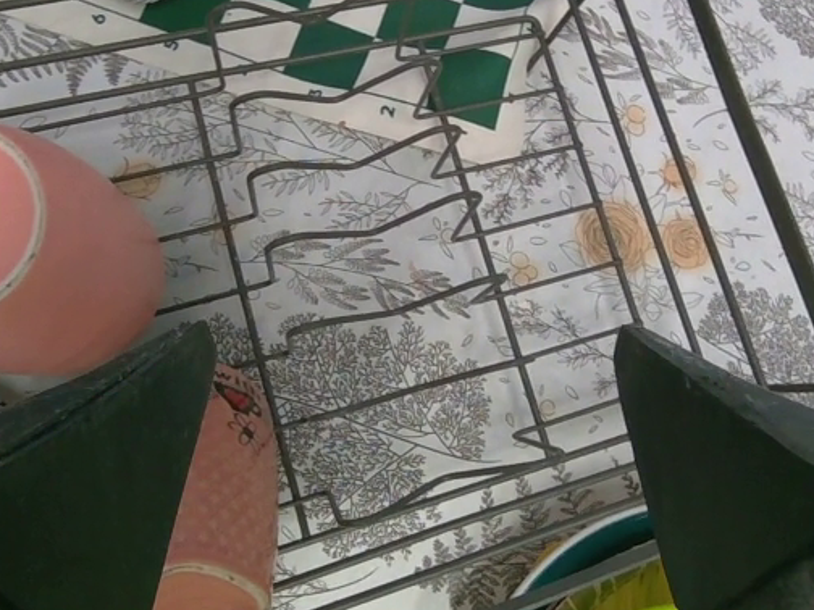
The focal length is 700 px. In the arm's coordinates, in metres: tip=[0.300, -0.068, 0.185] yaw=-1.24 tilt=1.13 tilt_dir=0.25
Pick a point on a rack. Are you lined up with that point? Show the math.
Rack: at (341, 538)
Where the gripper would land if lowered straight down: (345, 389)
Gap right in the picture ≈ 0.001 m
Gap up in the picture ≈ -0.064 m
Picture right, in the arm's axes = (cos(yaw), sin(yaw)) = (cos(-1.24), sin(-1.24)) = (0.325, -0.946)
Picture up, in the arm's axes = (-sin(yaw), cos(yaw)) = (0.946, 0.325)
Move = gap right × picture right + gap up × picture up = 0.001 × (0.325, -0.946) + (-0.064) × (0.946, 0.325) = (-0.060, -0.022) m
Goal = tip + move = (0.300, -0.068) + (-0.060, -0.022) = (0.240, -0.090) m
Distance to move = √((-0.060)² + (-0.022)²) = 0.064 m
Lined up (within 0.02 m)? 0.064 ≥ 0.02, so no
